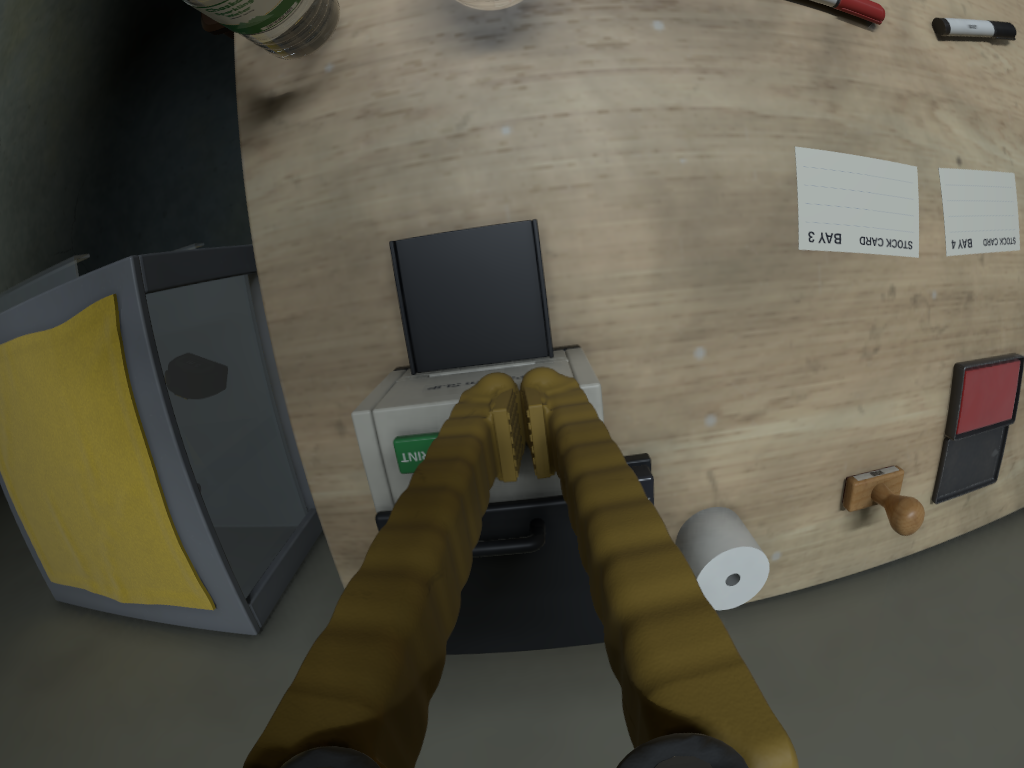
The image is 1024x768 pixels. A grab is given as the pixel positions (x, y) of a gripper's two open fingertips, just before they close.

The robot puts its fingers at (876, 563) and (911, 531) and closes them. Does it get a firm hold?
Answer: No

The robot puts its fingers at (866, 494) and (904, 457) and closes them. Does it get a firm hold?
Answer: No

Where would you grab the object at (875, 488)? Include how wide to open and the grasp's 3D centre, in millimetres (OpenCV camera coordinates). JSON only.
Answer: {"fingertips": [[880, 544], [904, 466]], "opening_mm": 73, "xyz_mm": [312, 100, 318]}

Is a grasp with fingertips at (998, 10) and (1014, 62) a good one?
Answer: No

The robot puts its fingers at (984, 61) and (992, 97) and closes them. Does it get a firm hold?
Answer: No

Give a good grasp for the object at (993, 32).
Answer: [[967, 13], [980, 48]]

